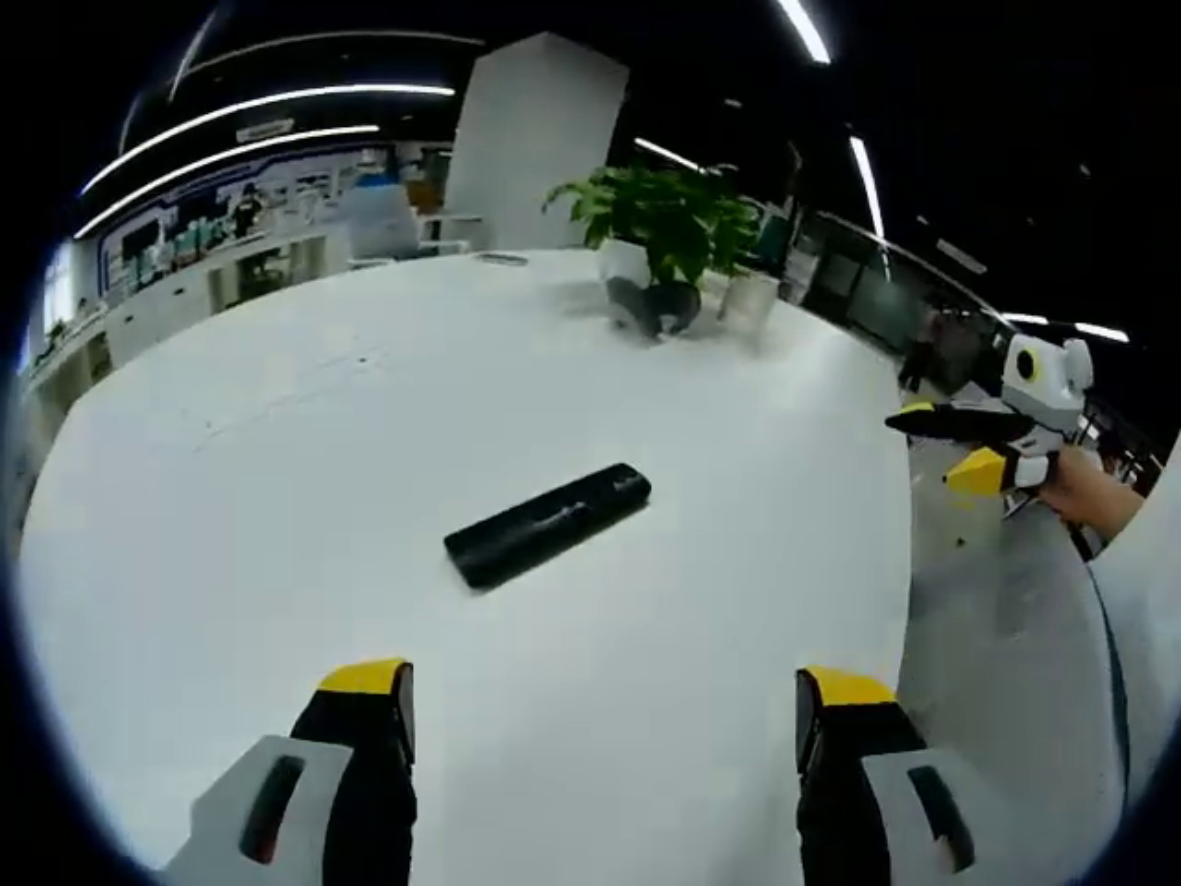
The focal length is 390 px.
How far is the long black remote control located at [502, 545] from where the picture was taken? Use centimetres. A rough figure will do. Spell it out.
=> twenty-two centimetres
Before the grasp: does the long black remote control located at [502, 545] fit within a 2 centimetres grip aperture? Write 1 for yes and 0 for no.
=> 0
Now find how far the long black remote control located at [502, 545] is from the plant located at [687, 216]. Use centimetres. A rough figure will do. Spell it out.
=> fifty-seven centimetres
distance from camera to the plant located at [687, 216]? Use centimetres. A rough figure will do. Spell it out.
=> fifty-two centimetres
